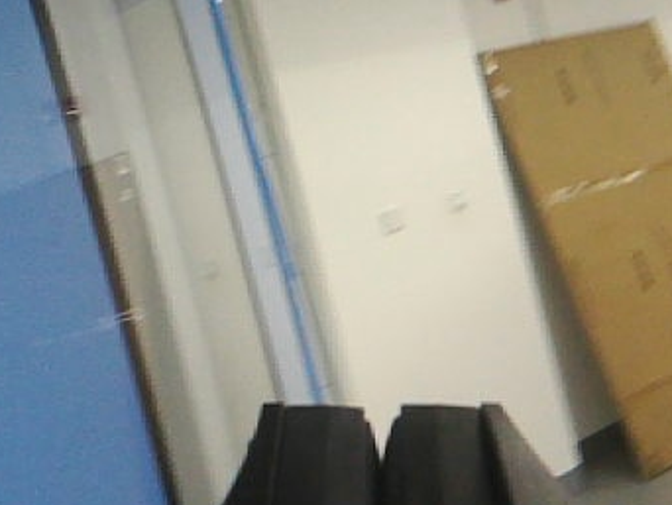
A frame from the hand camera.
**Now determine: the point at 342,411 or the point at 502,484, which is farther from the camera?**
point at 342,411

**Can you tell how far the point at 309,462 is from the camera, in mm? Just the number.**
101

**What's the depth to the point at 333,502, in mm? Just the number.**
95

**If you stretched a string from the point at 502,484 straight to the point at 309,462, how long would it be, in mm? Just the number.**
20

**Tell me if the point at 545,488 is nearer to the camera than 220 mm. Reply YES or NO.**
YES.

**what is distance between the point at 545,488 and the point at 390,494
Use mm. Just the number.**
16

**How far is the point at 390,494 from where the picture was taken, in mm? Just the number.**
98

